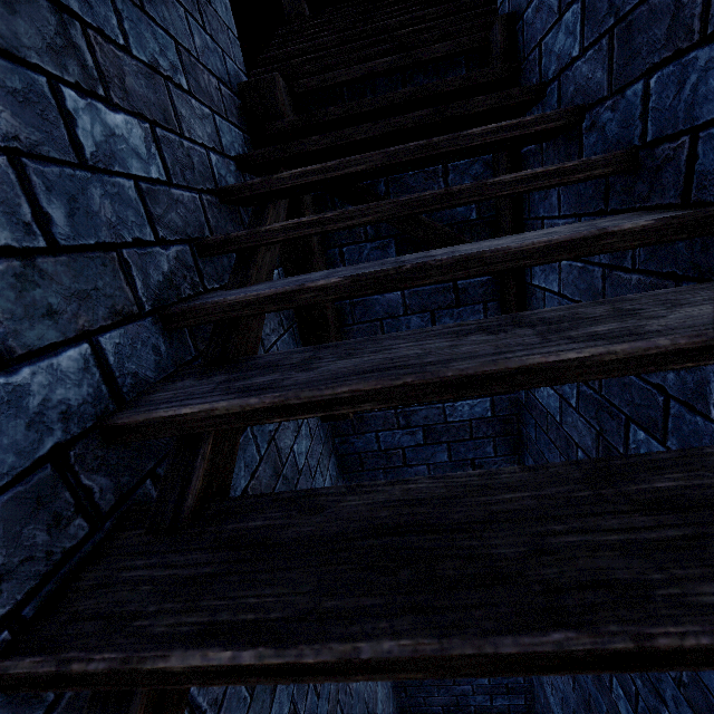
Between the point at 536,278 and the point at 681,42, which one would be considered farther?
the point at 536,278

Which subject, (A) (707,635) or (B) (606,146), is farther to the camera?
(B) (606,146)

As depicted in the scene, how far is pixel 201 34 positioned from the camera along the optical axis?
1.64 meters

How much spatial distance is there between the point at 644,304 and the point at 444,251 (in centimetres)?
52

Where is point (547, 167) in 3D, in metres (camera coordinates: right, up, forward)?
(0.61, 0.61, 1.14)

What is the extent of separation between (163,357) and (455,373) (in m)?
0.84

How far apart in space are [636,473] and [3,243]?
1.24m

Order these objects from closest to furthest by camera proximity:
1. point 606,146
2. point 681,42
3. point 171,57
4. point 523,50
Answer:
point 681,42 → point 606,146 → point 171,57 → point 523,50

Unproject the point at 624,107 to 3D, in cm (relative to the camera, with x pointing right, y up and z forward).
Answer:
(86, 80, 114)

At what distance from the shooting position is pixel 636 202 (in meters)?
1.16

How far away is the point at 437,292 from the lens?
2553mm

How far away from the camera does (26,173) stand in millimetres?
720

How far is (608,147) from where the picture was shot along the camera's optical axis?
1250 mm

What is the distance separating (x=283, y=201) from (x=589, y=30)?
1.40m

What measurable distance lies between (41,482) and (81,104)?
0.90 metres

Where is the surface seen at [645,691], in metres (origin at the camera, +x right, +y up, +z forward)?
(1.26, -1.46, 1.56)

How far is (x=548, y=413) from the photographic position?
2.19 m

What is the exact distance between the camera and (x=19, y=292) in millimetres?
672

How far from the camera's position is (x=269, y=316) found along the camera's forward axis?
76.9 inches

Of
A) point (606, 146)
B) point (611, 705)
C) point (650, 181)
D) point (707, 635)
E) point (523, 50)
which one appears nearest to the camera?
point (707, 635)

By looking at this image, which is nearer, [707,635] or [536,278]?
[707,635]

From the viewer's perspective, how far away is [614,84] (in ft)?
3.85

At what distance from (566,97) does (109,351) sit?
74.6 inches
